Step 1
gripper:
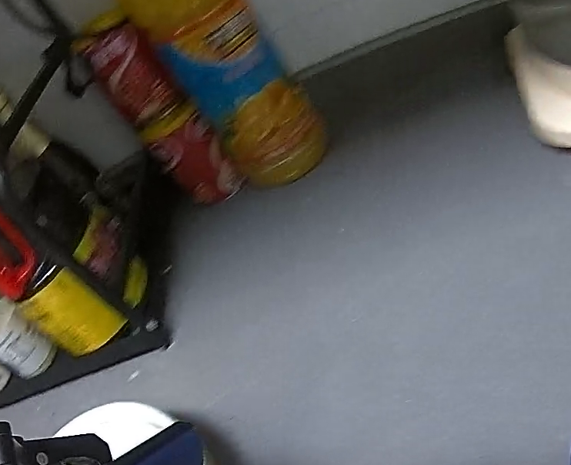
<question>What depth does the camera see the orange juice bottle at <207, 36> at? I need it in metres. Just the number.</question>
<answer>0.384</answer>
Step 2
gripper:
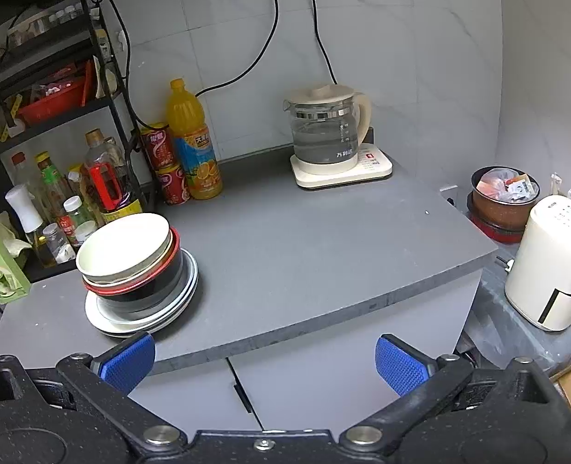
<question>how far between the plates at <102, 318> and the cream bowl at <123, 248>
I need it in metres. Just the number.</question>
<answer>0.114</answer>
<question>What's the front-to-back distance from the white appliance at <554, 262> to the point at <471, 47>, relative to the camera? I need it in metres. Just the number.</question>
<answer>0.252</answer>
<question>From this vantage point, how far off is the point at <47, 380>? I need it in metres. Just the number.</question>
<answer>0.068</answer>
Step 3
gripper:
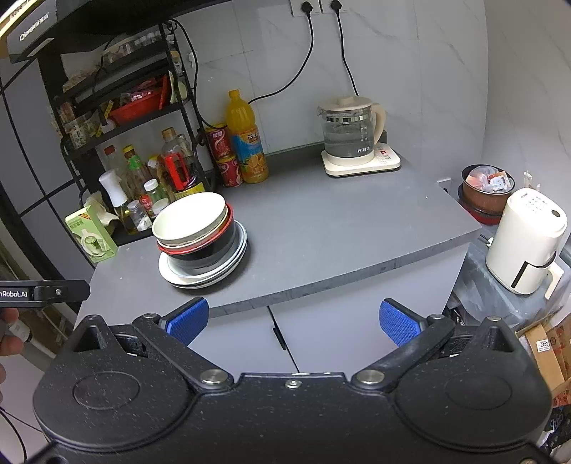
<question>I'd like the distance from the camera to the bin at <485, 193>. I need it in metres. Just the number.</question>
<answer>0.747</answer>
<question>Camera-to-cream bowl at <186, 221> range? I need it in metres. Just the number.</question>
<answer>0.477</answer>
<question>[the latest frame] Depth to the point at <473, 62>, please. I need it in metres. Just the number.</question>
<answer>0.668</answer>
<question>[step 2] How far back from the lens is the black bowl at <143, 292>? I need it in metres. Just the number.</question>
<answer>0.437</answer>
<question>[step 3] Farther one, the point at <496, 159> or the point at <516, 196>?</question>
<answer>point at <496, 159></answer>
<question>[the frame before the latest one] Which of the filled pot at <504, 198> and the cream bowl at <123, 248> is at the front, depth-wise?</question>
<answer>cream bowl</answer>
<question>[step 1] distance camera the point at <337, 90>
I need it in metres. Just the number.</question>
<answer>0.500</answer>
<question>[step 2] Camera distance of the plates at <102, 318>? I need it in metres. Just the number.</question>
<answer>0.460</answer>
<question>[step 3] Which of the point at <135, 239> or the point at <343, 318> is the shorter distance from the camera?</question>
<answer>point at <343, 318></answer>
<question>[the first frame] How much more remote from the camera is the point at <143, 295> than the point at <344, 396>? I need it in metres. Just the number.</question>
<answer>0.121</answer>
